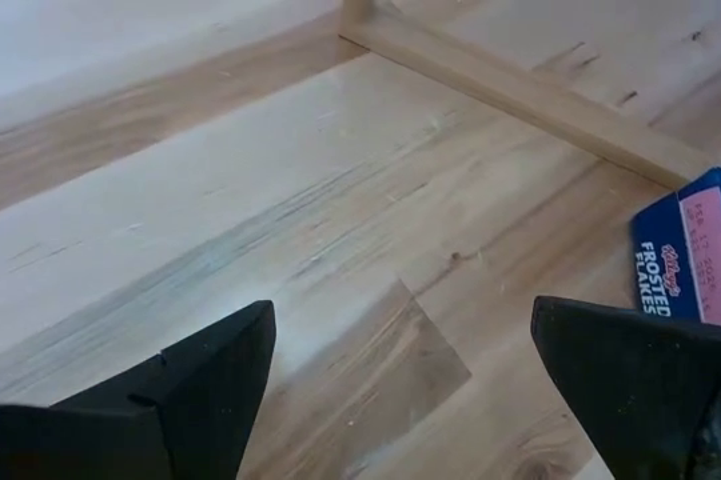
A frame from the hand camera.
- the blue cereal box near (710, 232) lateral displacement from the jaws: Right by 104 millimetres
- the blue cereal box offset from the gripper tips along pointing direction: 37 millimetres
